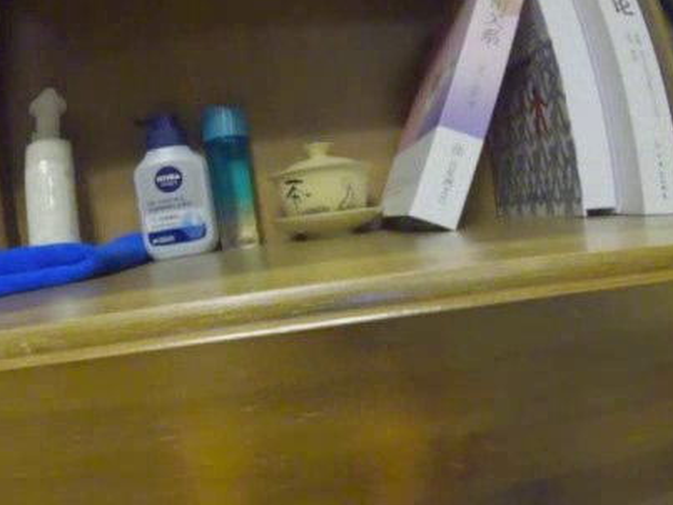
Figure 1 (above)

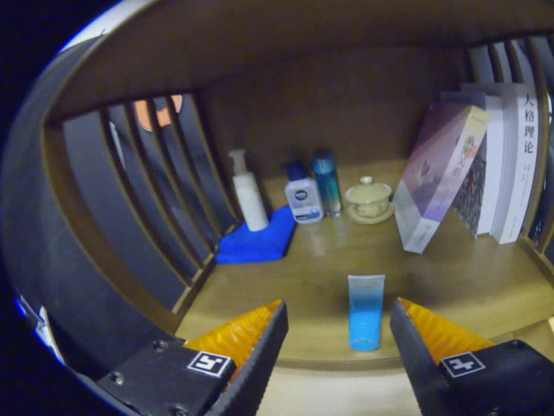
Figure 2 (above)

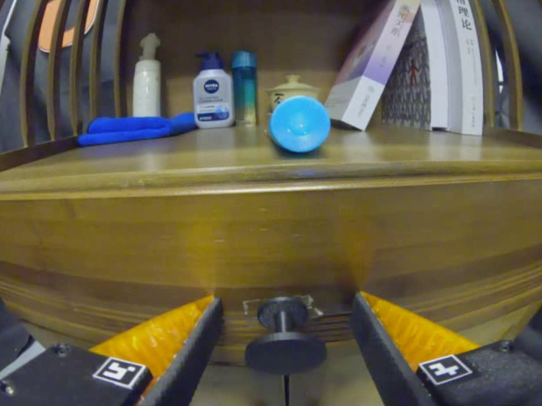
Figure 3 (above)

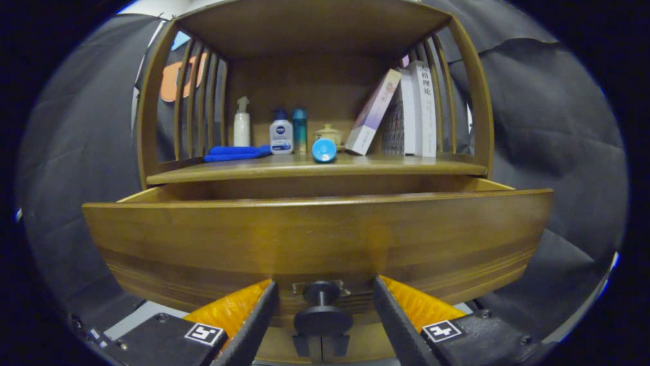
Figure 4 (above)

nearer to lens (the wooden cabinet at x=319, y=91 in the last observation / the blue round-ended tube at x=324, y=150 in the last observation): the blue round-ended tube
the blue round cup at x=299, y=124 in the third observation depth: 139 millimetres
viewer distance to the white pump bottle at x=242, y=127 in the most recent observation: 520 millimetres
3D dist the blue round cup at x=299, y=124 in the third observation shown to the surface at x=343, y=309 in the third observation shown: 119 millimetres
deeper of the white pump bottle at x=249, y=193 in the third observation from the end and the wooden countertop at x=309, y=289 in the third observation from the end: the white pump bottle
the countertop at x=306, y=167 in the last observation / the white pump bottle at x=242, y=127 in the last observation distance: 380 millimetres
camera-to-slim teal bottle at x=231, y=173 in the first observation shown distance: 454 millimetres
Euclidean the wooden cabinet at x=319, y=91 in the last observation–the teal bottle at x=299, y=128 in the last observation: 152 millimetres
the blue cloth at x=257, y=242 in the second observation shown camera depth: 388 millimetres
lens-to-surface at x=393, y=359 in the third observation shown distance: 80 millimetres
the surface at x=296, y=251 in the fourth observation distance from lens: 129 millimetres
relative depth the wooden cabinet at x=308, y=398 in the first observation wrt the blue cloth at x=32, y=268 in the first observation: -201 millimetres
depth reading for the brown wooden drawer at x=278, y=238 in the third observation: 126 millimetres
